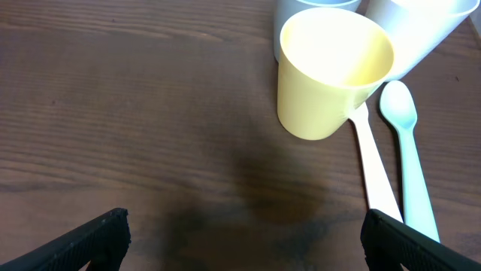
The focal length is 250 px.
Prompt: Which way should the gripper move sideways to bump into the teal spoon seen at (398, 109), left or right, from the camera's view?
A) left
B) right
Response: B

Prompt: Starting from the centre of the picture, which direction leads toward the yellow cup seen at (336, 60), right or left?
A) left
B) right
Response: B

Prompt: After turning the picture upside down, would the teal spoon seen at (398, 109) end up nearer the bottom edge than the yellow cup seen at (336, 60)?
A) yes
B) no
Response: B

